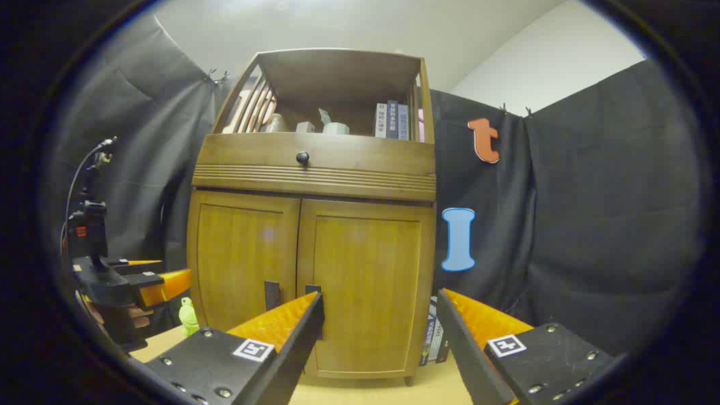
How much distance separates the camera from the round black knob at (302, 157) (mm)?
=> 413 mm.
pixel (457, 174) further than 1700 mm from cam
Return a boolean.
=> False
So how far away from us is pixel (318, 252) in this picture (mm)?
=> About 394 mm.
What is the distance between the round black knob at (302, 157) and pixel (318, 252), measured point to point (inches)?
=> 8.3 in or so.
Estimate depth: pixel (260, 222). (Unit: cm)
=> Estimated at 40.9 cm.
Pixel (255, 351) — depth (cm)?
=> The depth is 6.4 cm.
